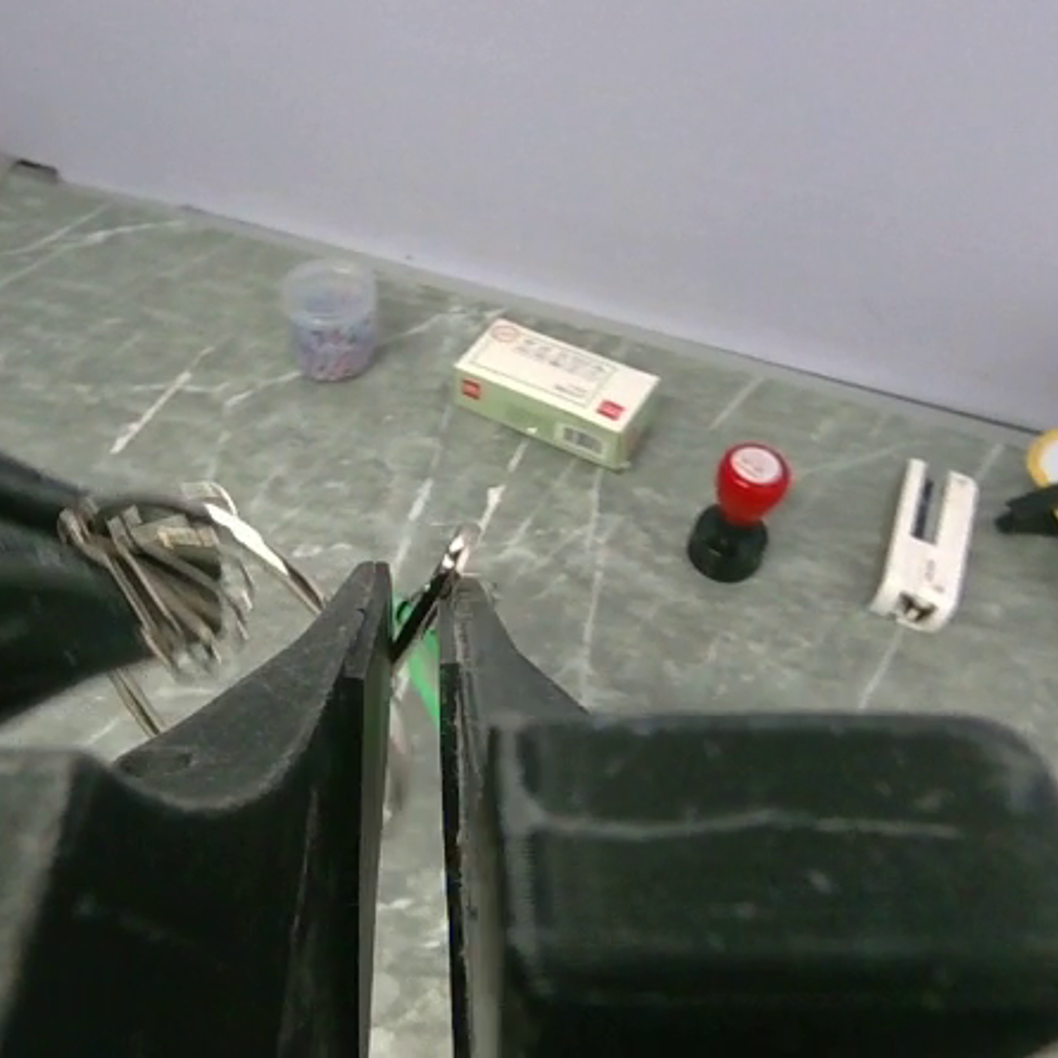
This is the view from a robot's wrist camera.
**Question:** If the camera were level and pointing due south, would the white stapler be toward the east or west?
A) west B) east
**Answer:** A

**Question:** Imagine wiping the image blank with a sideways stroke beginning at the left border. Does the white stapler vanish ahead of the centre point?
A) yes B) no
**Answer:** B

